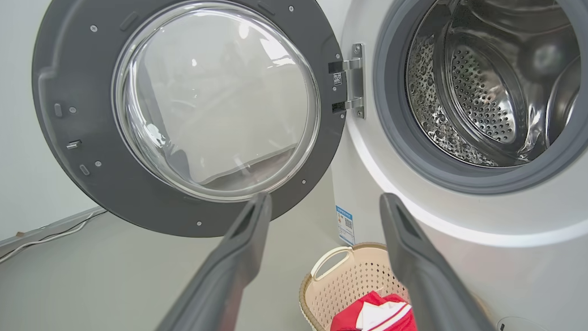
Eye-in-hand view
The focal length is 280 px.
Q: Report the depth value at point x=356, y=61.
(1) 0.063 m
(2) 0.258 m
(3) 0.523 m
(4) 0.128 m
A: 3
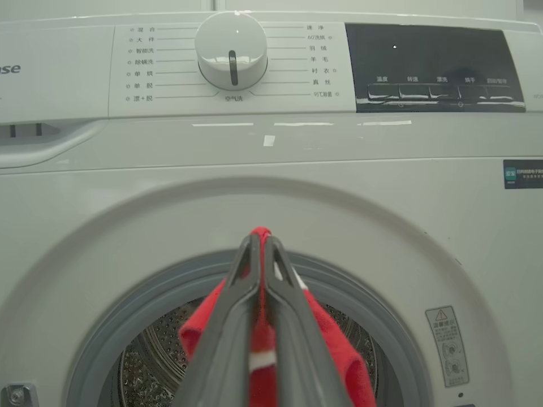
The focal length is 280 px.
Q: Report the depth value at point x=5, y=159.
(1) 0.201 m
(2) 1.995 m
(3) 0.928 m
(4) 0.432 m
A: 1
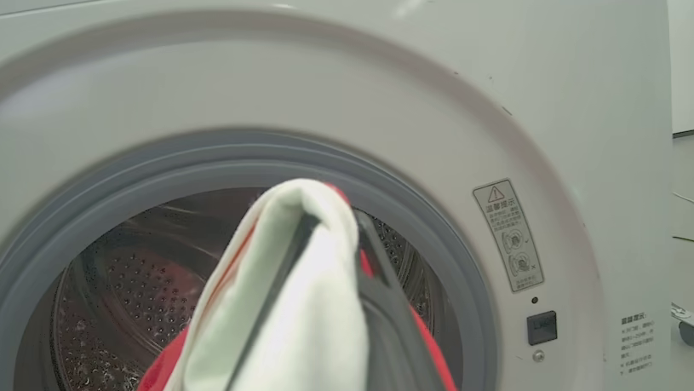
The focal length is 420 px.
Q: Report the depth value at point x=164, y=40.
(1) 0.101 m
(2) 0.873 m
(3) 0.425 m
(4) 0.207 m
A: 4
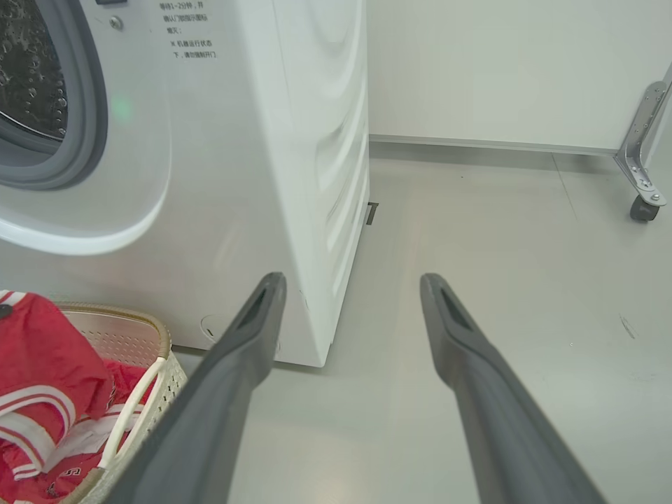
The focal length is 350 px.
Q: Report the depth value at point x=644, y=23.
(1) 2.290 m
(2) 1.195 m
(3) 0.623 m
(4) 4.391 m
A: 3
